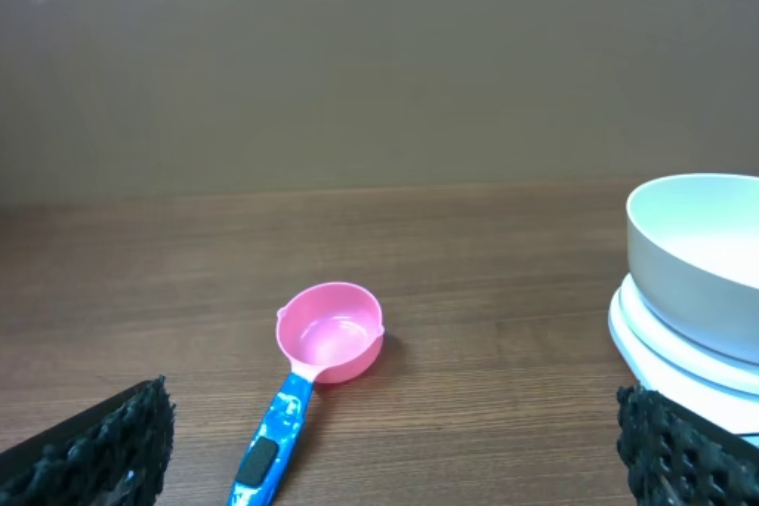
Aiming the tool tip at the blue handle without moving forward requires 76 mm left and 151 mm down.
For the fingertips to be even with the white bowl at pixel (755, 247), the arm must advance 250 mm.
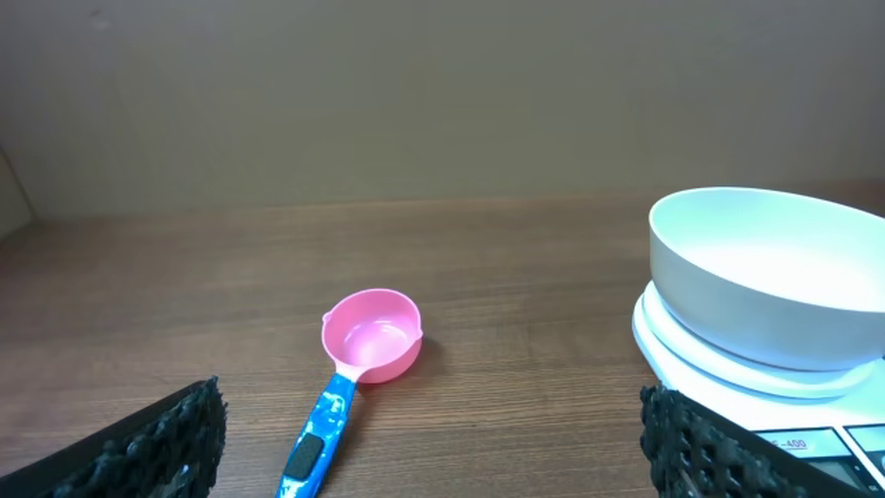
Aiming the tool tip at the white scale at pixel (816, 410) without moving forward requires 227 mm right and 133 mm down.
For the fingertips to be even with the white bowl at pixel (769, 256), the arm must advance 250 mm.
